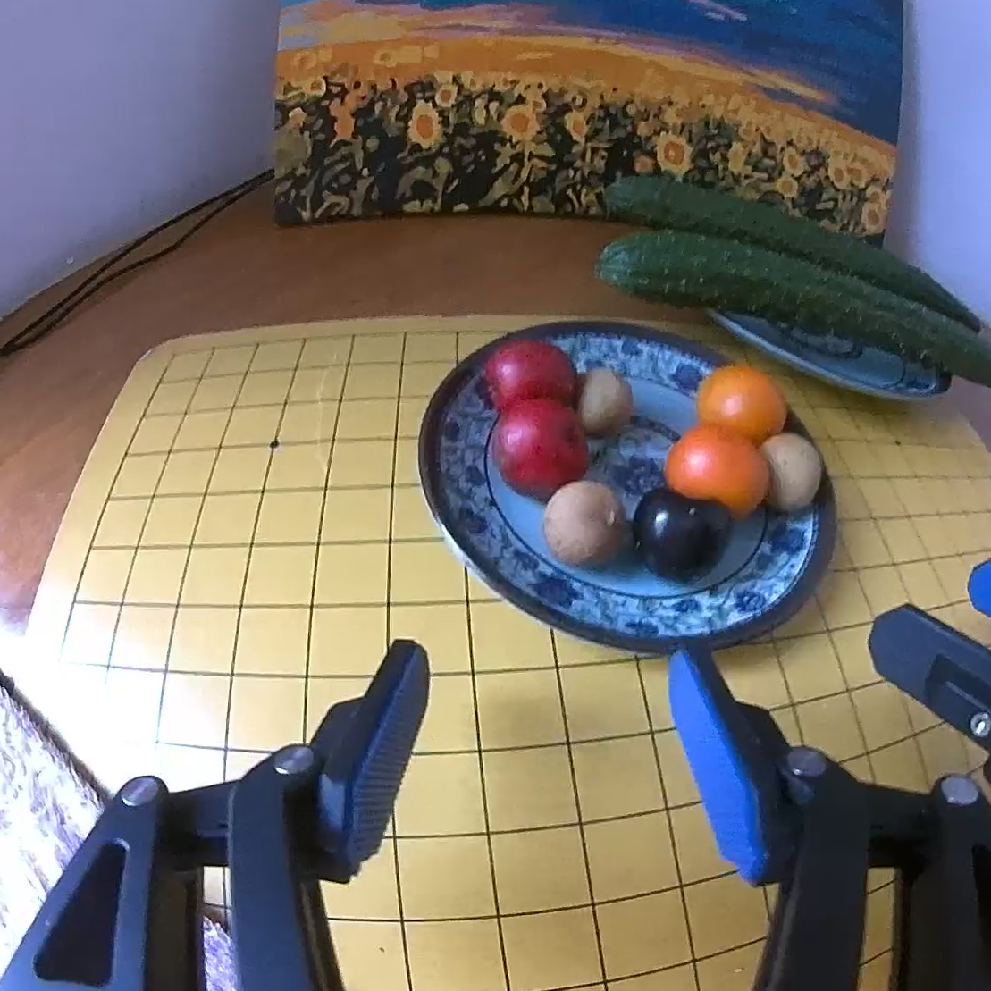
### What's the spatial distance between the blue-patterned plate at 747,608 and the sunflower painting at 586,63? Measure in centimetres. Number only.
35.3

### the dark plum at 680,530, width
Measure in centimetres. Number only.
2.8

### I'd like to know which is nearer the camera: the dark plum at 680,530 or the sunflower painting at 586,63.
dark plum

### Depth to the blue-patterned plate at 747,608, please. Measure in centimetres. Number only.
15.6

